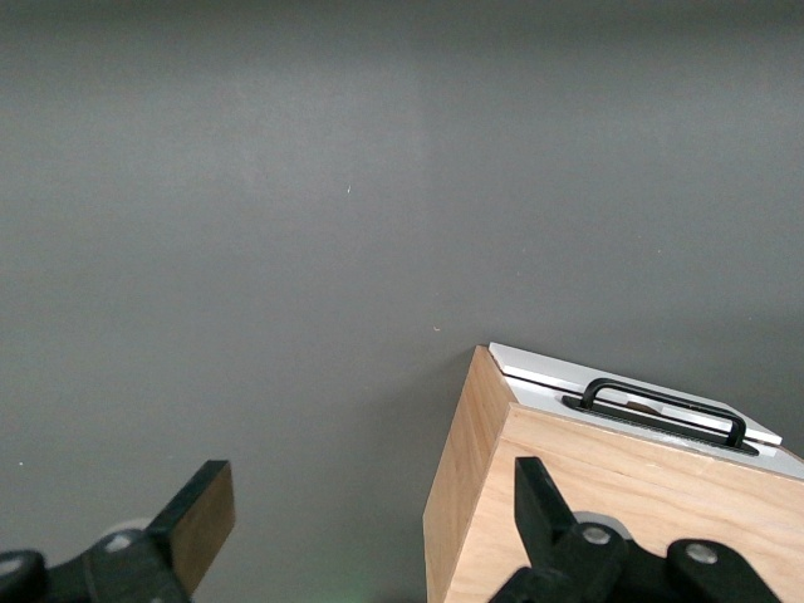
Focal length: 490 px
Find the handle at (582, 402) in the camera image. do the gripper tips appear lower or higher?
Lower.
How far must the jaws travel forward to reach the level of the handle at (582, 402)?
30.2 cm.
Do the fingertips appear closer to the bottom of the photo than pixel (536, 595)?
No.
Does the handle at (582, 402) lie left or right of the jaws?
Right.
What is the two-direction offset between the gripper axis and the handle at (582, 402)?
Right 18.0 cm, down 5.7 cm.
